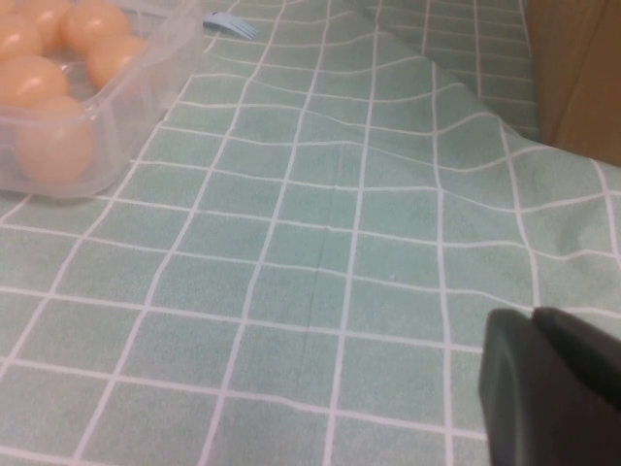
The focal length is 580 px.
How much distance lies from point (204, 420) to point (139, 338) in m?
0.053

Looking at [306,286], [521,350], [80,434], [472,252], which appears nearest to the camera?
[521,350]

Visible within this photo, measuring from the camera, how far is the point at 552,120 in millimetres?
373

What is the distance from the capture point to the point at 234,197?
0.342m

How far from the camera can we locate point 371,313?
279mm

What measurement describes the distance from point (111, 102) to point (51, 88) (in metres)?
0.075

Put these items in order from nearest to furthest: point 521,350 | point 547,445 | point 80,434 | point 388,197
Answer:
point 547,445, point 521,350, point 80,434, point 388,197

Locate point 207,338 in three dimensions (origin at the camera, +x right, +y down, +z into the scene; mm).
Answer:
(-43, 45, 266)

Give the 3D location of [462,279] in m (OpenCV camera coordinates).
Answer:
(0.080, 0.020, 0.296)

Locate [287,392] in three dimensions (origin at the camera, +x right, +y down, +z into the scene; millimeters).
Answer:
(-6, 64, 246)

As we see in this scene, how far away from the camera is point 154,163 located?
0.364 metres

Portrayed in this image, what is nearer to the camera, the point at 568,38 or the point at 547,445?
the point at 547,445

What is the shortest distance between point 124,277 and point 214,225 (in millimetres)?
57

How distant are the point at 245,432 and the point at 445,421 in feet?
0.263

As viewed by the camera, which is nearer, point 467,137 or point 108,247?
point 108,247

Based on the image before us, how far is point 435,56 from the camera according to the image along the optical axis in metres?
0.494

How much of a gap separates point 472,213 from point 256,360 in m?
0.156

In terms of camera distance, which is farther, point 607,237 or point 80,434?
point 607,237

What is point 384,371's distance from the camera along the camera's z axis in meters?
0.254

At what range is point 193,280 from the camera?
0.958 ft

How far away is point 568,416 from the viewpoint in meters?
0.074

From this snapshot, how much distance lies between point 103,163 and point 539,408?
29.1cm

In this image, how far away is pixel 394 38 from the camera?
1.579ft
